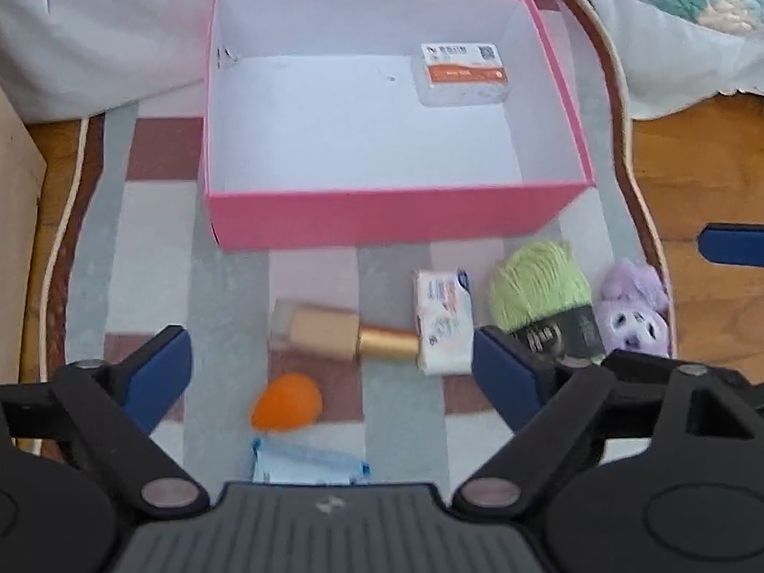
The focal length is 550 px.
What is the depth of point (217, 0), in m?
0.43
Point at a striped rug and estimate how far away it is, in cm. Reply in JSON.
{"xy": [145, 224], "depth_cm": 44.0}
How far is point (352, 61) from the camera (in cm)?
52.2
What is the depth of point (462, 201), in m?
0.38
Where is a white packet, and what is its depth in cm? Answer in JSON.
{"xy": [441, 311], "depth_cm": 40.7}
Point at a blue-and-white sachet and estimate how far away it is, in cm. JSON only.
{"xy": [306, 465], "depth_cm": 35.2}
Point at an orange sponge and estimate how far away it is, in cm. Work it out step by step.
Pixel: (286, 401)
Edge pixels: (252, 410), (321, 394)
Apparent span = √((321 − 252)² + (410 − 394)²) = 71 px
True span ≈ 4.9 cm
Distance from the camera = focal length × true span ÷ apparent span = 550 × 4.9 ÷ 71 = 38.0 cm
